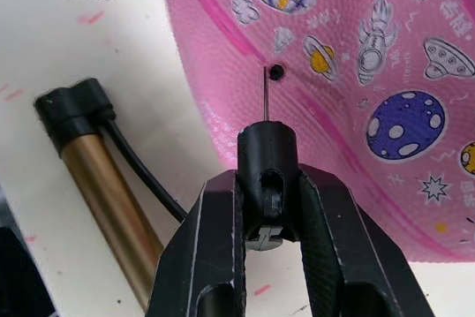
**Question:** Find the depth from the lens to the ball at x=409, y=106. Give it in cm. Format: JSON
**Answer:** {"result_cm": 11.2}

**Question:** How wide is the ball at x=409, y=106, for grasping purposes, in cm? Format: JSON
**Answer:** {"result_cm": 2.5}

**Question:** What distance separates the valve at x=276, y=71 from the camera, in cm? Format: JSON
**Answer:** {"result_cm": 12.9}

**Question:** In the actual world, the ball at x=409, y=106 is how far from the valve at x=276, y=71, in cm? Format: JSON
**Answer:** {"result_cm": 4.7}

